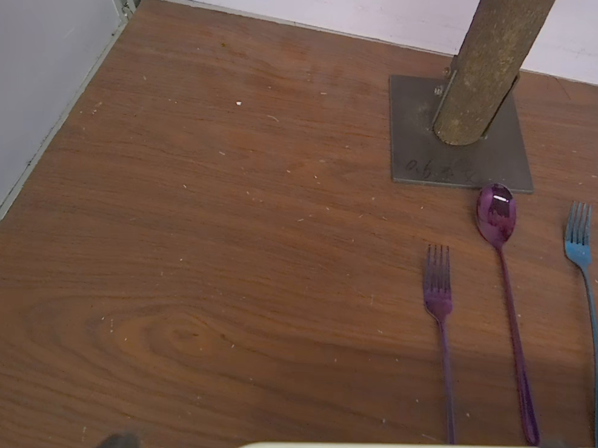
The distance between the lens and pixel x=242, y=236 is 389 mm.
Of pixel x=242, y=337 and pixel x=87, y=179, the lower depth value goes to pixel x=242, y=337.
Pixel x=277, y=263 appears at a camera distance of 375 mm.
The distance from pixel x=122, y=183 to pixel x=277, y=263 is 175 mm.
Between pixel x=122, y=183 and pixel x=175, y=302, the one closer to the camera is pixel x=175, y=302.
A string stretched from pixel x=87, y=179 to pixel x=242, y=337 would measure 219 mm.
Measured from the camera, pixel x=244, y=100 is 476 mm away.
